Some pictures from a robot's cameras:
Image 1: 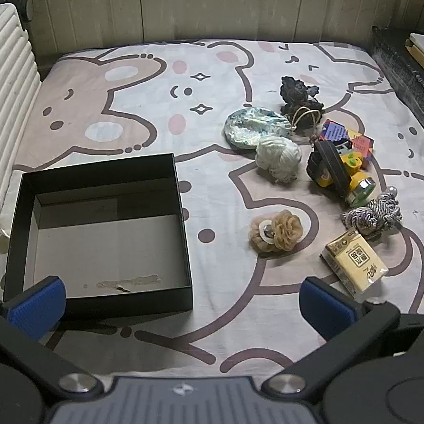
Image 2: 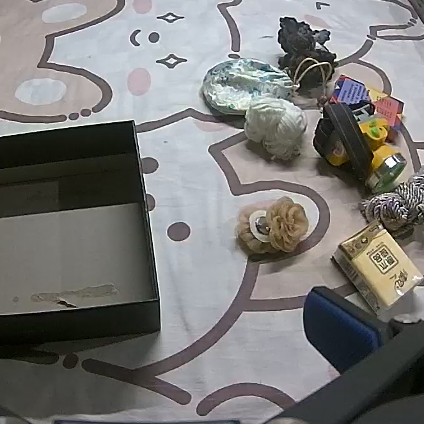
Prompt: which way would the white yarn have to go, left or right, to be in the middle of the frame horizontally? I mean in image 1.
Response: left

